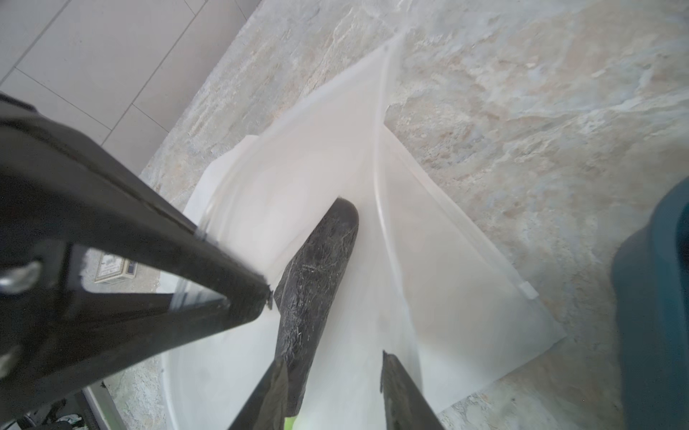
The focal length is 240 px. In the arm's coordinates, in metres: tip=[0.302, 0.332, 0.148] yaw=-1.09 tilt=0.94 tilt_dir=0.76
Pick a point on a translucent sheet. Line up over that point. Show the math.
Translucent sheet: at (431, 300)
Where the gripper would land: (389, 355)
Gap right in the image ≈ 0.040 m
Gap up in the image ≈ 0.040 m
Image right, in the arm's axes = (cos(yaw), sin(yaw)) = (cos(-1.09), sin(-1.09)) = (0.462, -0.887)
Image up, in the arm's axes = (-sin(yaw), cos(yaw)) = (0.887, 0.462)
Move = gap right × image right + gap up × image up = 0.040 × (0.462, -0.887) + 0.040 × (0.887, 0.462) = (0.054, -0.017) m
Goal = tip + move = (0.302, 0.332) + (0.054, -0.017) = (0.356, 0.315) m
Length of the move = √(0.054² + (-0.017)²) = 0.057 m
Already lined up (within 0.02 m)? 0.057 ≥ 0.02, so no
